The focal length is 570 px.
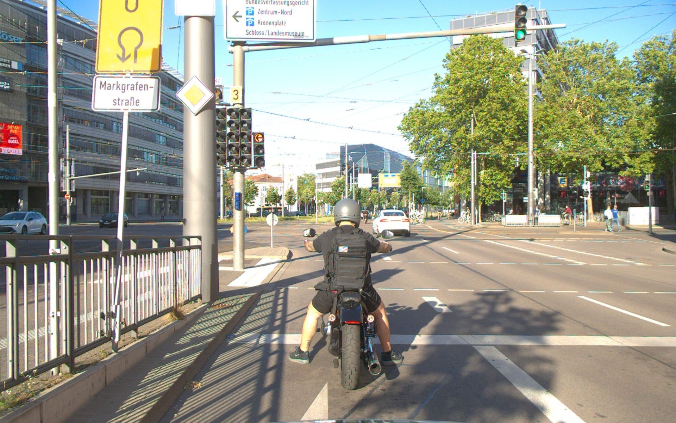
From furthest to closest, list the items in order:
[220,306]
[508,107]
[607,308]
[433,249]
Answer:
1. [508,107]
2. [433,249]
3. [607,308]
4. [220,306]

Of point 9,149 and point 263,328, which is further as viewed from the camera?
point 9,149

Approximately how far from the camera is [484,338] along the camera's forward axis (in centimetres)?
685

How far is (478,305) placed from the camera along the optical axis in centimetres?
929

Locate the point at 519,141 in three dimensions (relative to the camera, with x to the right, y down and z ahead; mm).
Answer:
(19954, -7174, 64648)

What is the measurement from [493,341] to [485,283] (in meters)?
5.47

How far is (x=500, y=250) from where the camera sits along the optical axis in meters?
21.8

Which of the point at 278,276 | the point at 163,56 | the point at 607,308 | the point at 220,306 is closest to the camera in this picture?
the point at 163,56

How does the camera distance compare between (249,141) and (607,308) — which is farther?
(249,141)

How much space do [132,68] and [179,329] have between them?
9.24 ft

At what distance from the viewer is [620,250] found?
74.7 ft

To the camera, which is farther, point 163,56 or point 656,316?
point 656,316

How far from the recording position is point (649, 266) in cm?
1648

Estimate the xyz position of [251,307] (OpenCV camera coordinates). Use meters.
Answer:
(-1.42, 1.47, 8.78)

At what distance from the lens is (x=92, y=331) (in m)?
4.59

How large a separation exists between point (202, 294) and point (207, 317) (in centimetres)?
88

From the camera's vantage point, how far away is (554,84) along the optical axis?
64.3 meters

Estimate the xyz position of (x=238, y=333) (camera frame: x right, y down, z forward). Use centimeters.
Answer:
(-131, 149, 710)

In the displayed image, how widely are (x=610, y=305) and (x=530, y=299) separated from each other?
4.21ft

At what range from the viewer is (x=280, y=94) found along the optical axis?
70.1 feet

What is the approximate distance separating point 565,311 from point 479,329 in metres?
2.31

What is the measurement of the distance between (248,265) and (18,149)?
6177 cm

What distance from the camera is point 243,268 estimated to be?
45.6 ft
